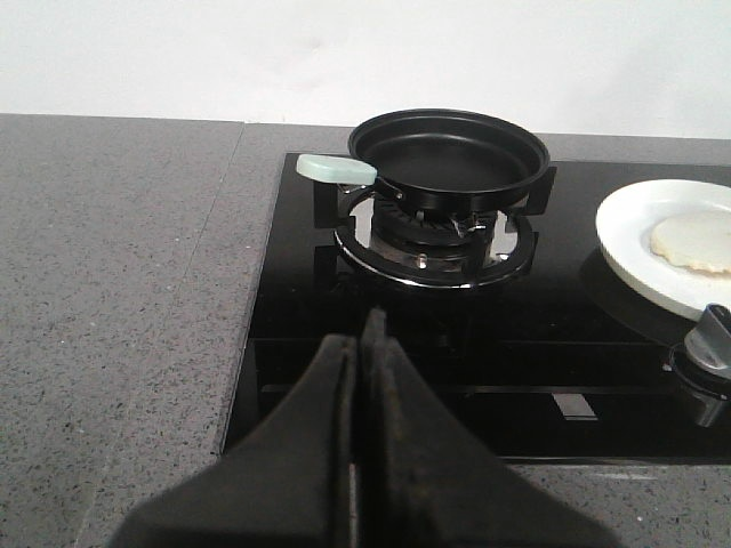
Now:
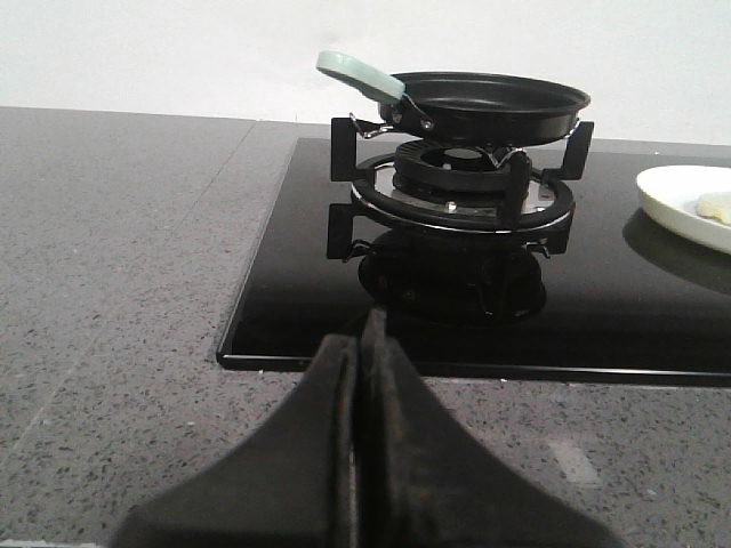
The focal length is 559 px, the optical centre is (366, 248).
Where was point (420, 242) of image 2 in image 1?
[393, 301]
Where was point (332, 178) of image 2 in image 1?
[316, 227]
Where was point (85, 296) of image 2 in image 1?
[108, 381]
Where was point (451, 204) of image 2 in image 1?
[422, 257]
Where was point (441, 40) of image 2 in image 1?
[422, 44]
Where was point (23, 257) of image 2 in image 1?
[49, 334]
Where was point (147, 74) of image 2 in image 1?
[136, 81]
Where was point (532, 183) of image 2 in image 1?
[499, 218]
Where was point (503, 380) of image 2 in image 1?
hidden
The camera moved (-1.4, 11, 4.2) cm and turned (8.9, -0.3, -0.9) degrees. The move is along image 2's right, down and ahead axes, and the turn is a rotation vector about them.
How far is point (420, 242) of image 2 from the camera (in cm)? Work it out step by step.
Same point in image 1: (393, 301)
Lens distortion: small
Without the rotation = (393, 301) rotated by (-8.9, 0.3, 0.9) degrees = (395, 391)
Parallax in y = 391 - 242 = 149 px
Pixels from centre = 391 - 248 = 143 px
Depth = (focal length × move down - pixels from centre × move ahead) / parallax = (559 × 11 - 143 × 4.2) / 149 = (6149 - 600.6) / 149 = 5548.4 / 149 = 37.2 cm
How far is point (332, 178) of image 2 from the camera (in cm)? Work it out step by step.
Same point in image 1: (316, 227)
Lens distortion: small
Without the rotation = (316, 227) rotated by (-8.9, 0.3, 0.9) degrees = (318, 313)
Parallax in y = 313 - 178 = 135 px
Pixels from centre = 313 - 248 = 65 px
Depth = (focal length × move down - pixels from centre × move ahead) / parallax = (559 × 11 - 65 × 4.2) / 135 = (6149 - 273) / 135 = 5876 / 135 = 43.5 cm
